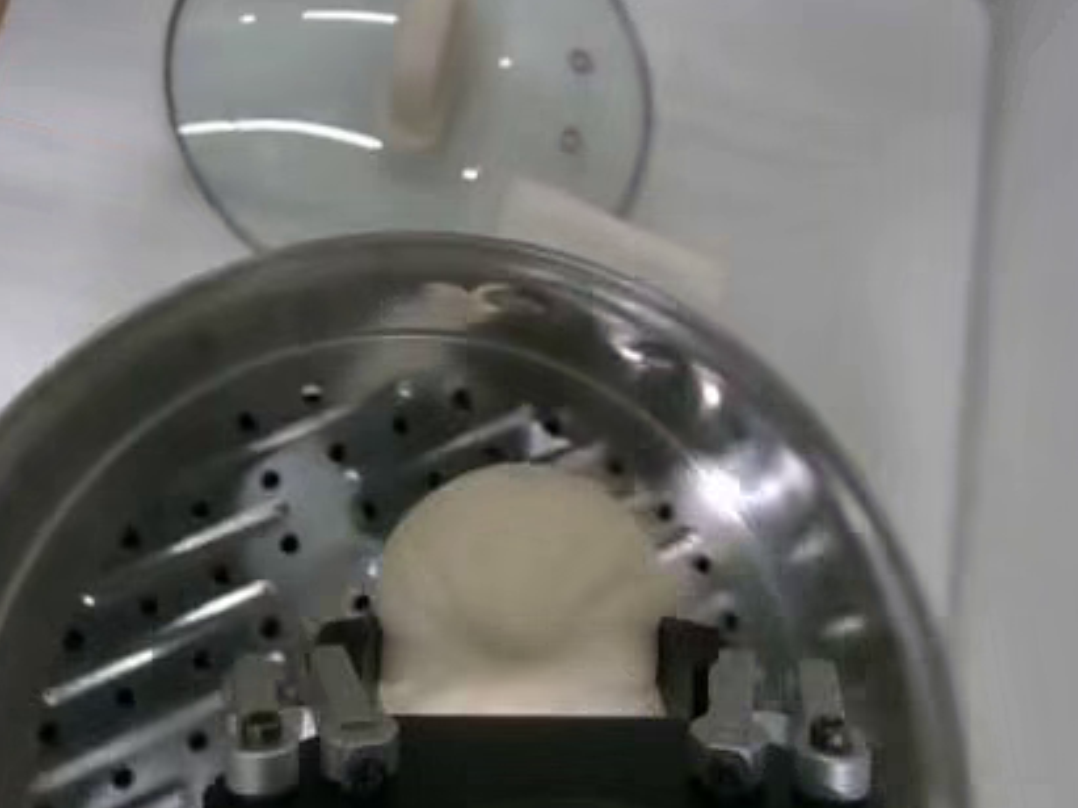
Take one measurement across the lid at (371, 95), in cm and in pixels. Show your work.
Actual size ≈ 27.3 cm
Opposite edges: (169, 95), (649, 95)
Apparent size = 649 - 169 = 480 px
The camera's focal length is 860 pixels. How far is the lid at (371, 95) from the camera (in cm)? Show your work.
Distance = focal length × actual size / apparent size = 860 × 27.3 / 480 = 48.9 cm
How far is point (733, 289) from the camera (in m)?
0.49
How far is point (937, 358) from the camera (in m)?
0.51
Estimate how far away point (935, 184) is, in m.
0.53
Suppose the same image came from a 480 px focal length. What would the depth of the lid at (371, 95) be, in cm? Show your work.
Distance = focal length × actual size / apparent size = 480 × 27.3 / 480 = 27.3 cm
